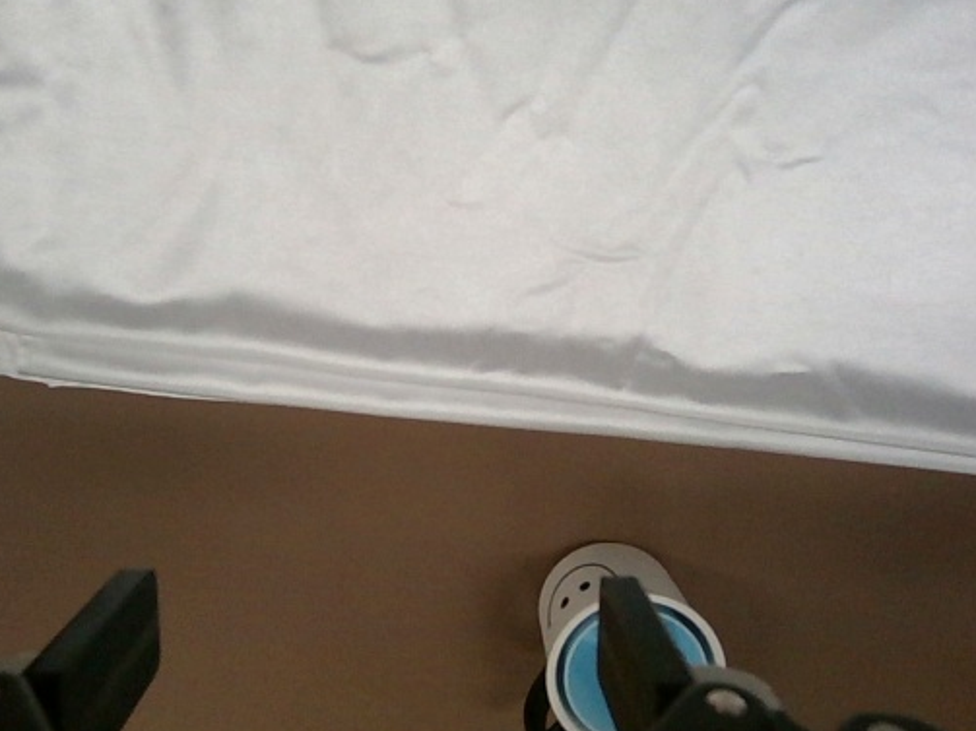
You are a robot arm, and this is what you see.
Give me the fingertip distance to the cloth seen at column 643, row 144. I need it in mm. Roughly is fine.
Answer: About 359 mm straight-line.
